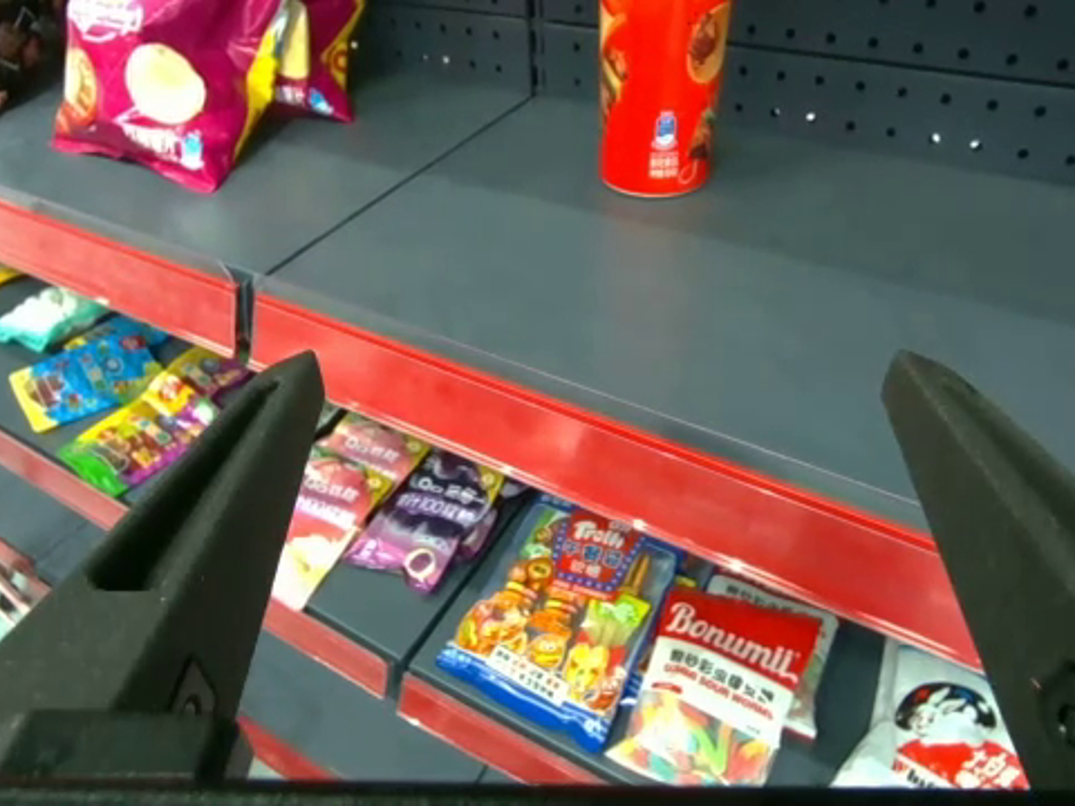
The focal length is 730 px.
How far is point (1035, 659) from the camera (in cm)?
8.4
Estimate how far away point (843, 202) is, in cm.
42.0
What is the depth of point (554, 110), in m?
0.540
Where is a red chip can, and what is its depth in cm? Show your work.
Pixel: (661, 34)
Endpoints: (601, 98), (715, 98)
Span in the image = 715 - 601 = 114 px
Physical span ≈ 6.2 cm
Distance from the camera = focal length · physical span / span in the image = 730 · 6.2 / 114 = 39.7 cm
